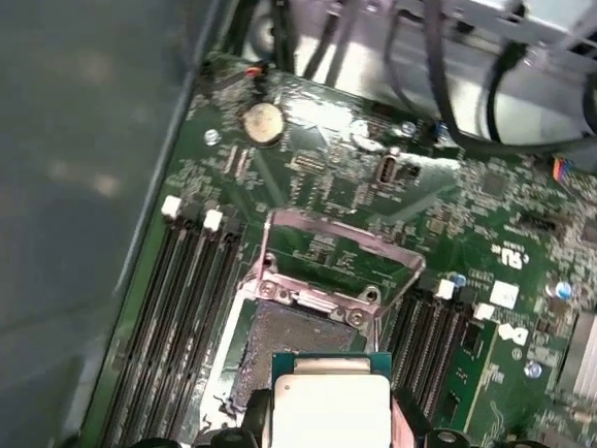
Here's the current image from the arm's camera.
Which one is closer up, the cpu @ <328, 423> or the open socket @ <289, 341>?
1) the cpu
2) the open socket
1
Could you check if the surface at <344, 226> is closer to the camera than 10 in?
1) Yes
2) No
1
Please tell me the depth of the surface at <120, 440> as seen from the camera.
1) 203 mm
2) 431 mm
1
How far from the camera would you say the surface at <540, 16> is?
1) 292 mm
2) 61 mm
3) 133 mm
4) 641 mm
3
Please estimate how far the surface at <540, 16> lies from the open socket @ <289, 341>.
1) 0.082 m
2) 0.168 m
2
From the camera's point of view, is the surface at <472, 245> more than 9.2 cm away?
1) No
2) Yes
2
